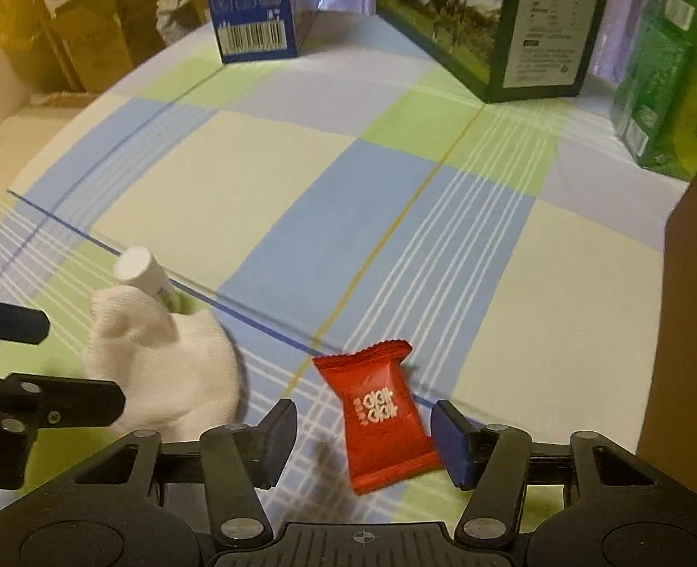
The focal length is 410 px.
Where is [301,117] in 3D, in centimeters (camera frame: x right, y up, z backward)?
(-4.2, 14.6, -34.4)

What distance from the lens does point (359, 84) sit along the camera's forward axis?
1.225ft

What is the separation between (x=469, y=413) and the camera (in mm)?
194

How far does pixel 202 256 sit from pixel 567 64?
0.372 metres

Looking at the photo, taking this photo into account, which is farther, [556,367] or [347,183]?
[347,183]

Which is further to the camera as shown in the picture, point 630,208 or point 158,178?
point 158,178

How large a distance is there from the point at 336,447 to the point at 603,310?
17.9 centimetres

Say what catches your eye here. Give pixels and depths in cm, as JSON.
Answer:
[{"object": "red packet", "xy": [383, 414], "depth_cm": 17.5}]

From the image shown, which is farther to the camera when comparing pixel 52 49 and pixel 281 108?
pixel 52 49

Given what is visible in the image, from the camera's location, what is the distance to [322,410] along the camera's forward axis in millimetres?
200

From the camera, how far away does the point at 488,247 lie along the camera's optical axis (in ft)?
0.826

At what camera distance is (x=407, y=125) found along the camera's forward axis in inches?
12.95

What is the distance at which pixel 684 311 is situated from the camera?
0.182 m

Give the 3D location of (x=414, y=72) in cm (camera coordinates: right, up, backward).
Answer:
(6.5, 21.9, -38.7)

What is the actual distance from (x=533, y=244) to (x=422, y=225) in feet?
0.245

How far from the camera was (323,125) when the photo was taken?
33.4cm

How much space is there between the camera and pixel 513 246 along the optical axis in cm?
25.1

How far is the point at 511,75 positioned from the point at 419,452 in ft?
1.083
